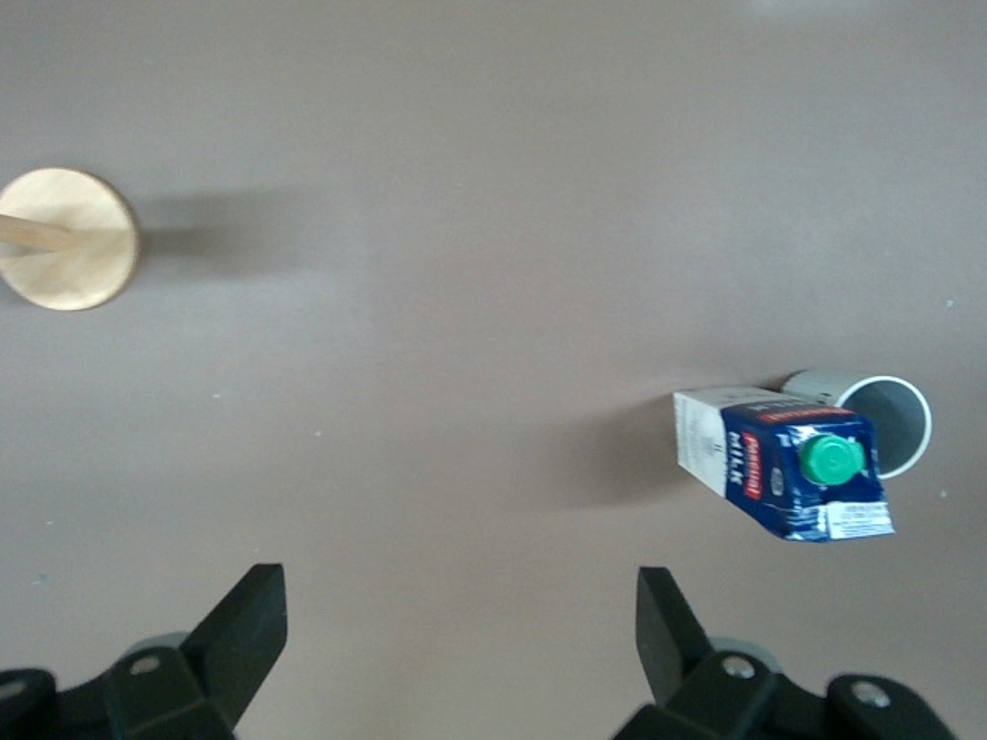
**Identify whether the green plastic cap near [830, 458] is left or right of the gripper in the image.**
right

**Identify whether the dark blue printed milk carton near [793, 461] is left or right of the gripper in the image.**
right

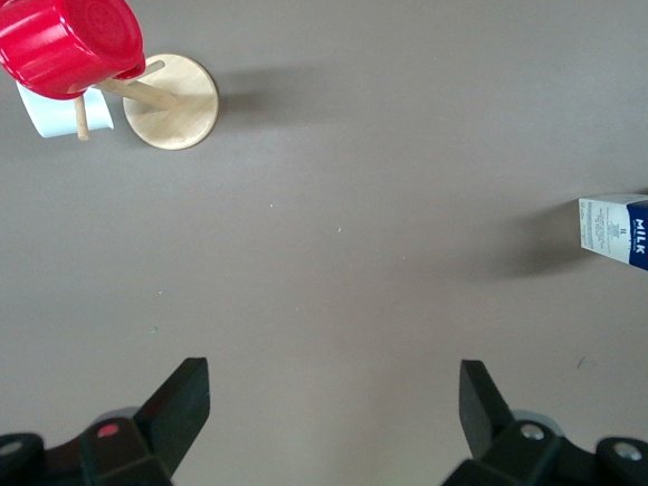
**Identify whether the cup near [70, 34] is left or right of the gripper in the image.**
left

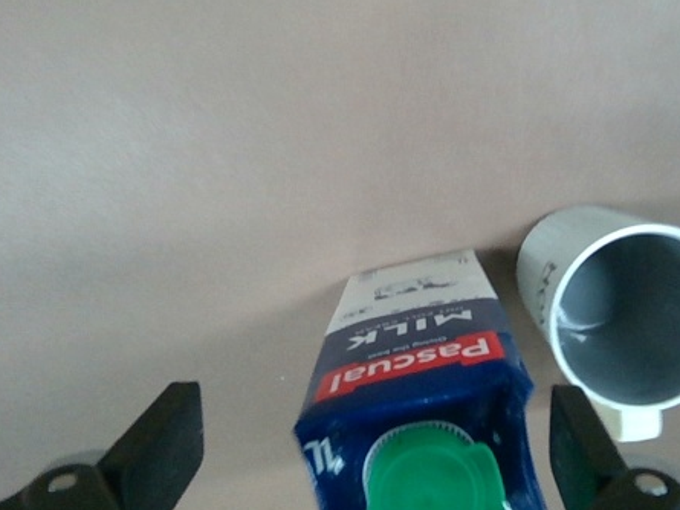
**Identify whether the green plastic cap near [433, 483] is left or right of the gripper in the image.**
right

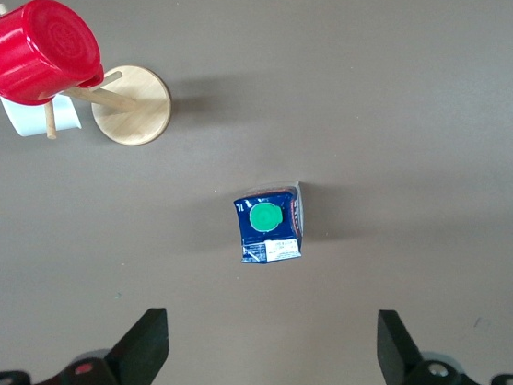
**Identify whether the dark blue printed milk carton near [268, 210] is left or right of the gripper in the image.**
left

